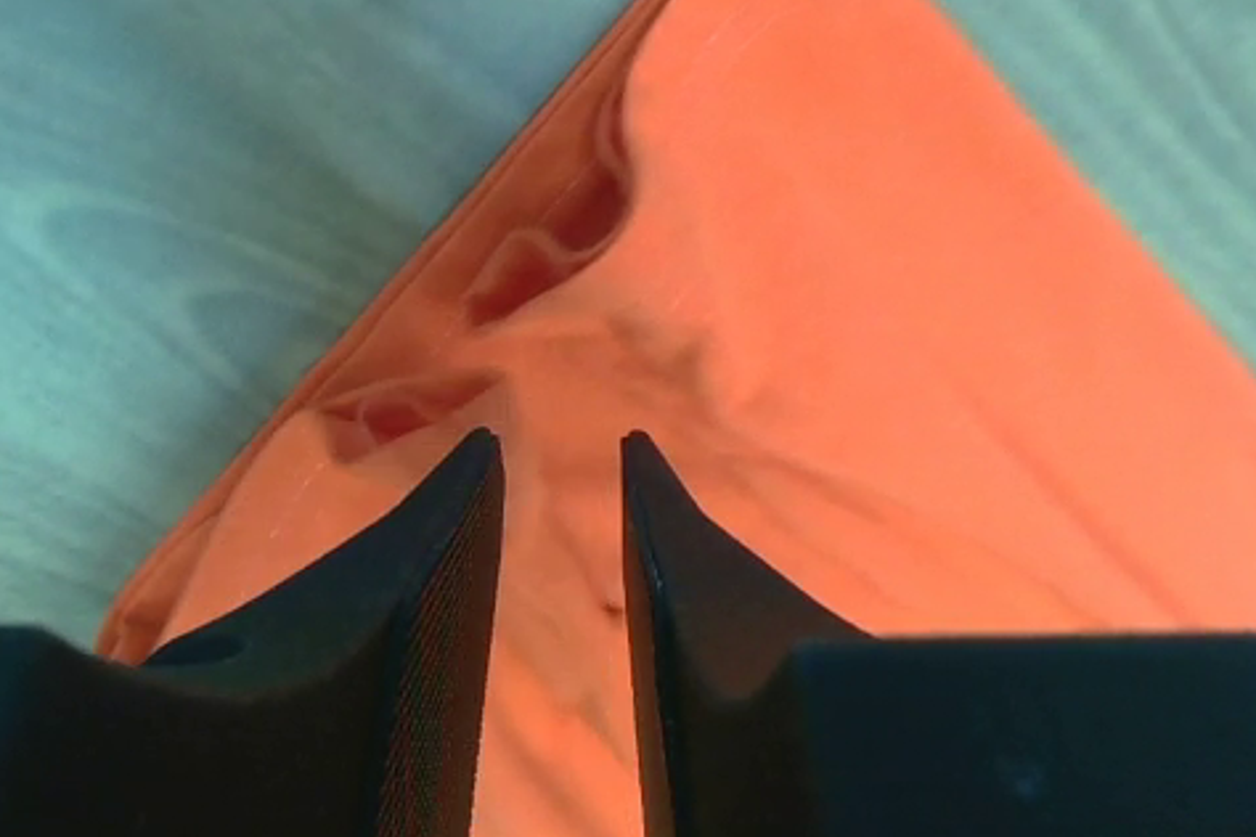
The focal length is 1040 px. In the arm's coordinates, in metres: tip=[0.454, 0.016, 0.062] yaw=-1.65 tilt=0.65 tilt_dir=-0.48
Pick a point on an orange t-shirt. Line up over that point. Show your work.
Orange t-shirt: pixel (783, 242)
Going straight down, the gripper lands at: (492, 344)
Error right in the picture: about 0.053 m
Error up in the picture: about 0.018 m
Picture right, in the arm's axes = (cos(yaw), sin(yaw)) = (cos(-1.65), sin(-1.65)) = (-0.079, -0.997)
Picture up, in the arm's axes = (-sin(yaw), cos(yaw)) = (0.997, -0.079)
Move = error right * picture right + error up * picture up = 0.053 * (-0.079, -0.997) + 0.018 * (0.997, -0.079) = (0.014, -0.054) m
New position = tip + move = (0.454, 0.016) + (0.014, -0.054) = (0.468, -0.038) m
Length of the move = sqrt(0.014^2 + (-0.054)^2) = 0.056 m
Lined up before moving (within 0.02 m)? 0.056 >= 0.02, so no
